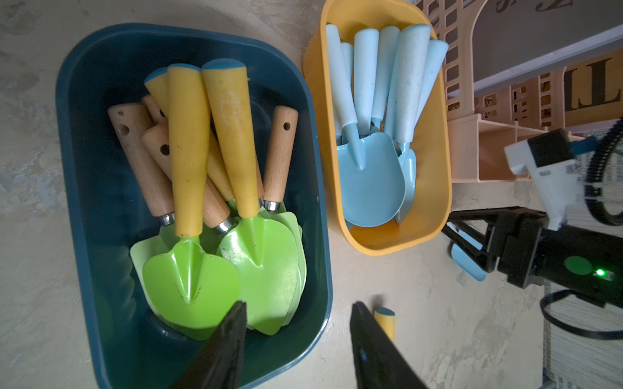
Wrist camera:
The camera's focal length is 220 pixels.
- Pick the farther one: the yellow box at (438,188) or the dark blue storage box at (81,188).
- The yellow box
- Pick the farther one: the spot at (116,28) or the spot at (282,337).
- The spot at (282,337)
- Pick the farther one: the spot at (419,51) or the spot at (496,73).
- The spot at (496,73)
- Pick the farther one: the spot at (50,20) or the spot at (397,341).
- The spot at (397,341)
